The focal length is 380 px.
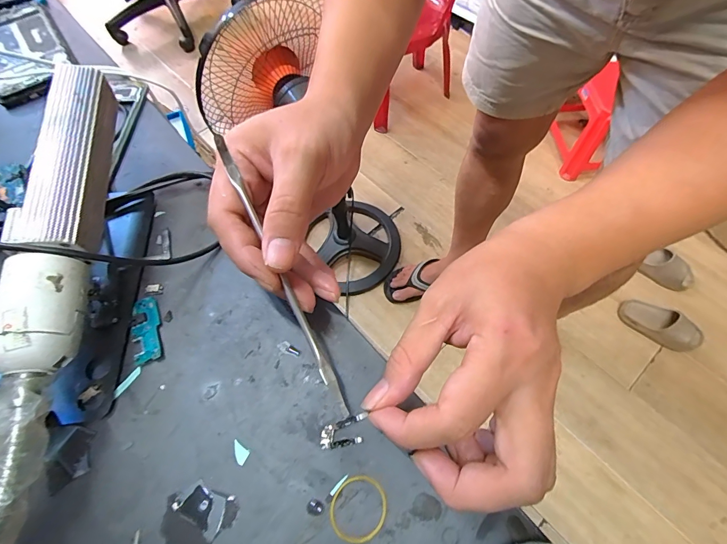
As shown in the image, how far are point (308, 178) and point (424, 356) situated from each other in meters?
0.118

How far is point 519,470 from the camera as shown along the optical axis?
0.163m

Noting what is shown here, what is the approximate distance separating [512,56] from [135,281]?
0.556m

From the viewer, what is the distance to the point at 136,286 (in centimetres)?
25.7

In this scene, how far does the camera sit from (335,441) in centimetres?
20.8

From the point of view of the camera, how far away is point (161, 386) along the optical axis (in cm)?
22.8

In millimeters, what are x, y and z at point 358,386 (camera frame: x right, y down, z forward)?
(-3, 67, 223)

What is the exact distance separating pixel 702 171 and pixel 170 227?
13.73 inches

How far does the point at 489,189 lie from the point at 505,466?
706 millimetres

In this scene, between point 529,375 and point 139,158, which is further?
point 139,158

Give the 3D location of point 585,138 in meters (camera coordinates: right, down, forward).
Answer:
(0.662, -0.397, 1.107)

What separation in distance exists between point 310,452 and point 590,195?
0.746 feet

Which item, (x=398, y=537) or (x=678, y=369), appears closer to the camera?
(x=398, y=537)

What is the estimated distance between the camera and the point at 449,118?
54.95 inches

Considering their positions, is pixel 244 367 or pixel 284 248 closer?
pixel 284 248

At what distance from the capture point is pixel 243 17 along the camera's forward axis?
63.2 centimetres

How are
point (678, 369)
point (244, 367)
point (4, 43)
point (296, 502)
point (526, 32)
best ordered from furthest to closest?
1. point (678, 369)
2. point (526, 32)
3. point (4, 43)
4. point (244, 367)
5. point (296, 502)

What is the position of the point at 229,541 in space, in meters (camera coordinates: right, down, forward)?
(-0.066, 0.132, 0.191)

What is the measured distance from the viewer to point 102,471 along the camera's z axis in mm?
209

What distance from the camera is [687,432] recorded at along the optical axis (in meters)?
0.888

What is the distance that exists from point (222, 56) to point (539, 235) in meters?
0.635

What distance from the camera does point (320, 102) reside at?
0.809 ft

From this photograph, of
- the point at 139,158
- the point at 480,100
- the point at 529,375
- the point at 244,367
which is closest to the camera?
the point at 529,375
